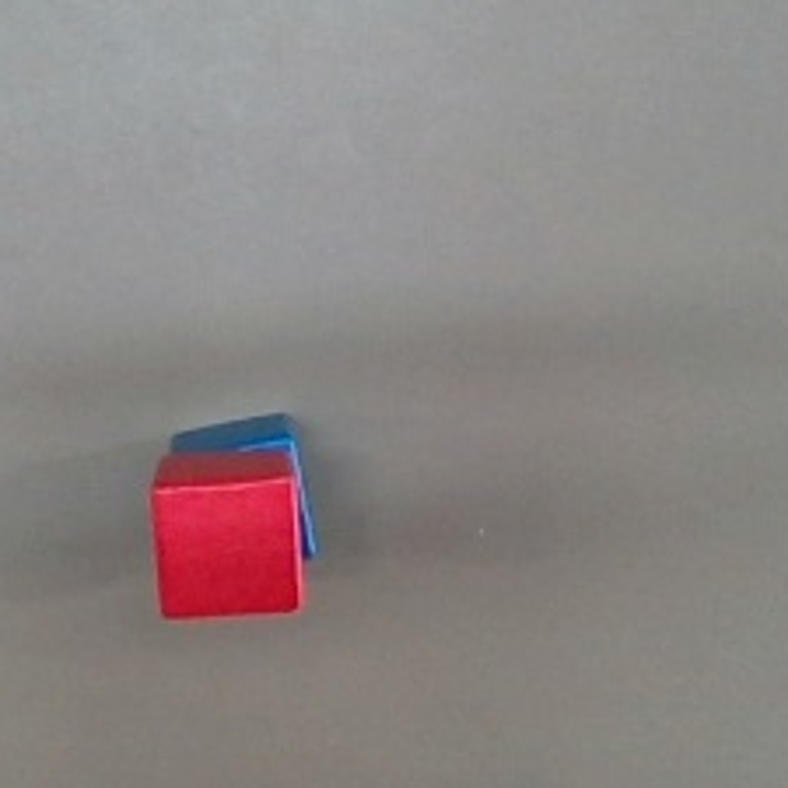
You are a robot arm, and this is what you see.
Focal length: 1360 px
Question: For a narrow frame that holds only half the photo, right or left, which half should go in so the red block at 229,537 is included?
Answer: left

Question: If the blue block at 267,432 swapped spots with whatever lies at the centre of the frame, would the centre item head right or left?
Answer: left

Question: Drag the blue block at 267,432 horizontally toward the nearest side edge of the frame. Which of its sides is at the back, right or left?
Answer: right

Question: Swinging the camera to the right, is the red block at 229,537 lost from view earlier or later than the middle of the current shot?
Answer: earlier

